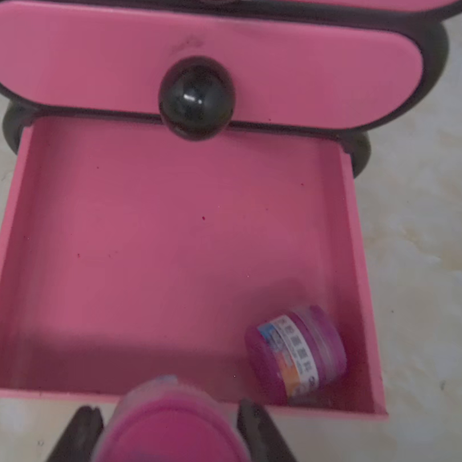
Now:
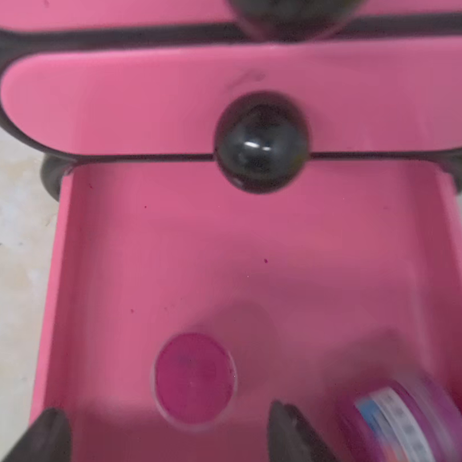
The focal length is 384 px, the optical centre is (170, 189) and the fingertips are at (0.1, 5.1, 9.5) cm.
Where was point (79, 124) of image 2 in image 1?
[45, 73]
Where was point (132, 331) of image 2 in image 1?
[77, 273]
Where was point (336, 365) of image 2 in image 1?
[247, 303]
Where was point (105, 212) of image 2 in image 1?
[61, 166]
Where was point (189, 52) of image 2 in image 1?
[142, 14]
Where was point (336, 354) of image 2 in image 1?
[247, 295]
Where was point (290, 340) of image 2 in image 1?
[212, 284]
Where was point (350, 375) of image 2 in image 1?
[257, 310]
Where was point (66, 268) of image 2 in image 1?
[20, 210]
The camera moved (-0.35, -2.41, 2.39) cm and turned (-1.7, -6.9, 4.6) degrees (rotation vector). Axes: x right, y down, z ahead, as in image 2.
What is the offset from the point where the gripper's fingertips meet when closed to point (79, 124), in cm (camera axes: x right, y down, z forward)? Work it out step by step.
Same point in image 1: (45, 73)
Lens distortion: small
Corrected for the turn = (45, 73) rotated by (1.7, 6.9, -4.6) degrees = (85, 73)
Parallax in y = 73 − 124 = -51 px
Pixels from centre = 73 − 189 = -116 px
Depth = (focal length × move down − pixels from centre × move ahead) / parallax = (384 × (-2.41) − (-116) × 2.39) / (-51) = (-925.44 − (-277.24)) / (-51) = -648.2 / (-51) = 12.7 cm
Right of the camera ≈ -3.0 cm
Down from the camera ≈ -2.0 cm
From the fingertips = (right, down, depth) − fingertips = (-3.0, -2.0, 12.7) − (0.1, 5.1, 9.5) = (-3.1, -7.1, 3.2) cm
If I closed now, would that point be between the fingertips? no
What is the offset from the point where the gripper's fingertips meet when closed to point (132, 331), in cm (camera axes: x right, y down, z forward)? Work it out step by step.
Same point in image 1: (77, 273)
Lens distortion: small
Corrected for the turn = (77, 273) rotated by (1.7, 6.9, -4.6) degrees = (132, 265)
Parallax in y = 265 − 331 = -66 px
Pixels from centre = 265 − 189 = 76 px
Depth = (focal length × move down − pixels from centre × move ahead) / parallax = (384 × (-2.41) − 76 × 2.39) / (-66) = (-925.44 − 181.64) / (-66) = -1107.08 / (-66) = 16.8 cm
Right of the camera ≈ -1.7 cm
Down from the camera ≈ 5.8 cm
From the fingertips = (right, down, depth) − fingertips = (-1.7, 5.8, 16.8) − (0.1, 5.1, 9.5) = (-1.8, 0.7, 7.3) cm
If I closed now, would that point be between the fingertips? no
